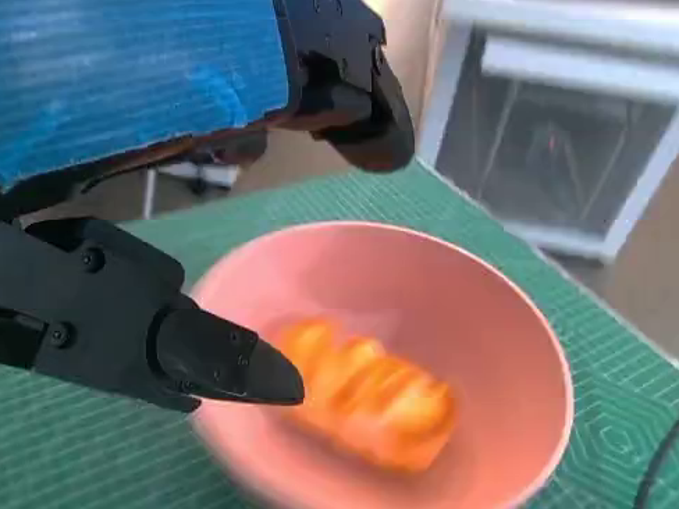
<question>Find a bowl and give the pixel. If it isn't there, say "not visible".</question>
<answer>(529,337)</answer>
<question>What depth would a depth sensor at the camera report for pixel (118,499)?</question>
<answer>about 0.292 metres</answer>
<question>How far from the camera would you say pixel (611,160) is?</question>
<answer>about 1.201 metres</answer>
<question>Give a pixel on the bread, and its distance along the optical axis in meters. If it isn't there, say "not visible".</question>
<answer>(368,394), 0.290 metres</answer>
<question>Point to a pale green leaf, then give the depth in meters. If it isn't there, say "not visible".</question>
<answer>not visible</answer>
